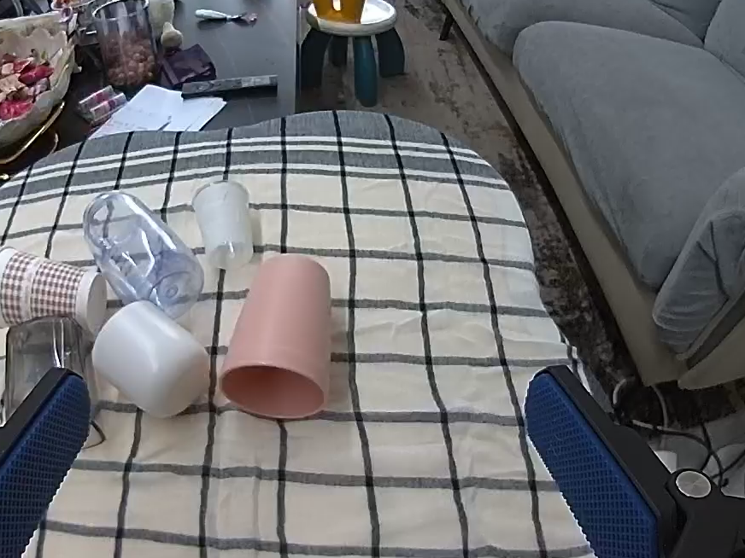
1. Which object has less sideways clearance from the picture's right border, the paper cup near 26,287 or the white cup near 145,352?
The white cup
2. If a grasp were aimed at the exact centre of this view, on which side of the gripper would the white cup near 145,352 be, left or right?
Left
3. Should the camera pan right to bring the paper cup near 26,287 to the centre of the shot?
No
